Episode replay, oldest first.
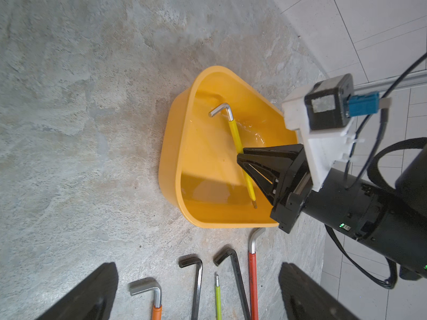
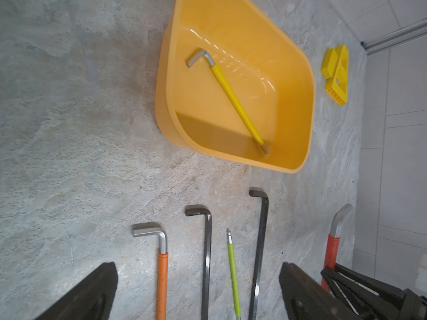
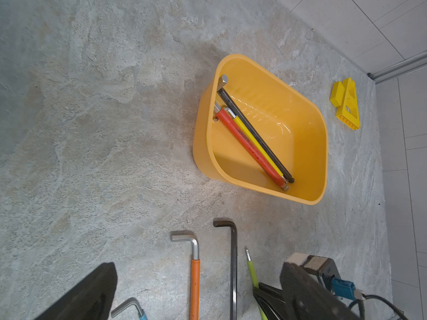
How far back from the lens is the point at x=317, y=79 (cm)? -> 48.4
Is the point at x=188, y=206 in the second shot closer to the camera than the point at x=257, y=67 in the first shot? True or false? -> true
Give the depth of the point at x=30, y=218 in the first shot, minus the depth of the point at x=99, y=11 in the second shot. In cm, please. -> -3.4
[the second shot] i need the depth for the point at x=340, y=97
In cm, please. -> 49.6
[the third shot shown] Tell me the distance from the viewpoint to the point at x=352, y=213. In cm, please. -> 50.1
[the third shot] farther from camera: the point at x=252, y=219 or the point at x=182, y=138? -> point at x=252, y=219
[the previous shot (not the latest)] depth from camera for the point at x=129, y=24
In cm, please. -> 18.8
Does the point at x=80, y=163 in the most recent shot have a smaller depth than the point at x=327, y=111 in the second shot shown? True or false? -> true
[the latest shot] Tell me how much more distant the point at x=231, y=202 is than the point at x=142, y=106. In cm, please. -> 5.8
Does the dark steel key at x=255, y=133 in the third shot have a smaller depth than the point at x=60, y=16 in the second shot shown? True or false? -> false
